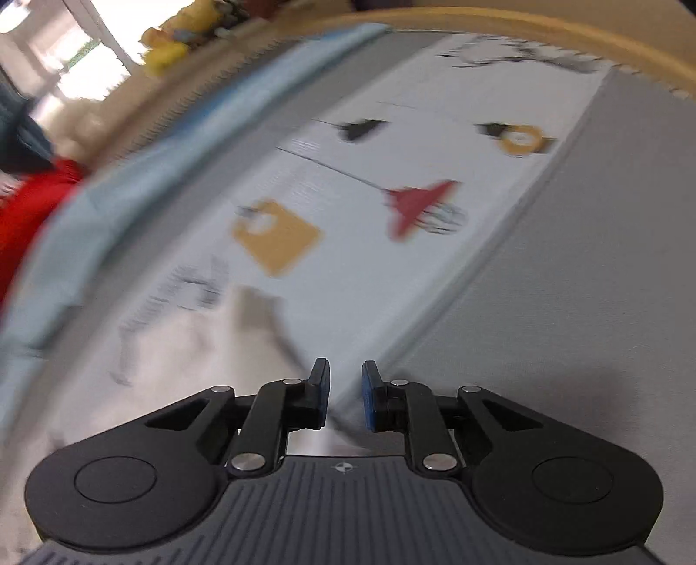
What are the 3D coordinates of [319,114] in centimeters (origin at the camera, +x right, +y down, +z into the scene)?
(-3.6, -25.1, 41.4)

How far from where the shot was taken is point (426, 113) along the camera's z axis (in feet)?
1.05

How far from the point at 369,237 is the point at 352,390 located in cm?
11.9

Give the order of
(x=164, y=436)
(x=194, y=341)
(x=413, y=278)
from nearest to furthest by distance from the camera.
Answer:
1. (x=164, y=436)
2. (x=413, y=278)
3. (x=194, y=341)

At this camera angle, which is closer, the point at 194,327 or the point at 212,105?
the point at 194,327

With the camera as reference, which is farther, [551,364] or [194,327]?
[194,327]

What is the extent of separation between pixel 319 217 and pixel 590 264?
0.22m

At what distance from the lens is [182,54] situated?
0.79 meters

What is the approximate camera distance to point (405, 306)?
0.676 feet

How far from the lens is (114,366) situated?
298mm

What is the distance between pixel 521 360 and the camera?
0.16 metres

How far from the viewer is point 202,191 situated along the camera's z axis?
1.388ft

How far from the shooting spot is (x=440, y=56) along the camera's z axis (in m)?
0.40

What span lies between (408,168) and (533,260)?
14.5cm

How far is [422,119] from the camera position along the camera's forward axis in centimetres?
31.6

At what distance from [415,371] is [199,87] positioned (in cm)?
115.1

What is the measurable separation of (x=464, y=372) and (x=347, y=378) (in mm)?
70

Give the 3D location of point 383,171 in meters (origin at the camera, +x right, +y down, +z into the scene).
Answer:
(0.036, -0.111, 0.289)

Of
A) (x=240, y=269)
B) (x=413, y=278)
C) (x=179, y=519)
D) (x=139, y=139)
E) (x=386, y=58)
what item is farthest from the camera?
(x=139, y=139)

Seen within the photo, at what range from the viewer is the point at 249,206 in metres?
0.34

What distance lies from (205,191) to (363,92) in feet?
0.87

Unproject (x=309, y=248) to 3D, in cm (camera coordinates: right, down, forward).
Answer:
(-3.0, -3.5, 26.8)

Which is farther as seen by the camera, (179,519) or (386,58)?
(386,58)
